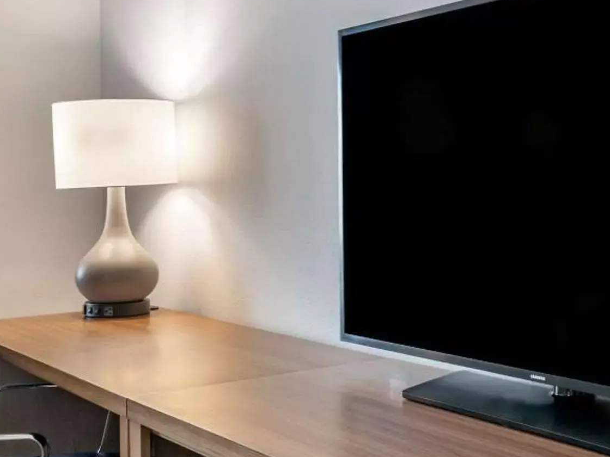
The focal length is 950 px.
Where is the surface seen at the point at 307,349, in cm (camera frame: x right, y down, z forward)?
(1, 28, 223)

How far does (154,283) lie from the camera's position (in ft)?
9.35

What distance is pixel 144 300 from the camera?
2.87m

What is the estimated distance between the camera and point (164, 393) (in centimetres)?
176

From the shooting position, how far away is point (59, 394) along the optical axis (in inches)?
113

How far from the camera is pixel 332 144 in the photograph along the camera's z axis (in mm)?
2249

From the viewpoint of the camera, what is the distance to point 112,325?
271 cm

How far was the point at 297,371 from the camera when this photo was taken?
76.5 inches

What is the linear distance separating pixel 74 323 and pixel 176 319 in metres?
0.29

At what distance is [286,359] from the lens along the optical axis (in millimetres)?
2090

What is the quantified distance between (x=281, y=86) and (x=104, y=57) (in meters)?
1.12

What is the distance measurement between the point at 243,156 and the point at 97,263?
1.84ft

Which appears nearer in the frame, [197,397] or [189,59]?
[197,397]

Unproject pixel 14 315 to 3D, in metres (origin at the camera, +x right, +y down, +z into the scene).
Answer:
(-0.94, 0.28, 3.17)

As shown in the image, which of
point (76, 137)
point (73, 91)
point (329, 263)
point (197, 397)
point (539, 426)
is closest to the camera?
point (539, 426)

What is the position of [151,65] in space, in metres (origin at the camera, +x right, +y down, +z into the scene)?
(-0.48, -0.52, 3.03)

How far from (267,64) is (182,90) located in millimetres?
481

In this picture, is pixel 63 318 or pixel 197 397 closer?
pixel 197 397

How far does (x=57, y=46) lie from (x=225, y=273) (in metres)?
1.12

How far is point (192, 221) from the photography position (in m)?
2.86

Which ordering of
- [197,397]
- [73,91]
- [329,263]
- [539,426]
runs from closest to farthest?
[539,426]
[197,397]
[329,263]
[73,91]

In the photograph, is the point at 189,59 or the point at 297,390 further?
the point at 189,59

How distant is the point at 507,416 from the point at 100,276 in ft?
5.36
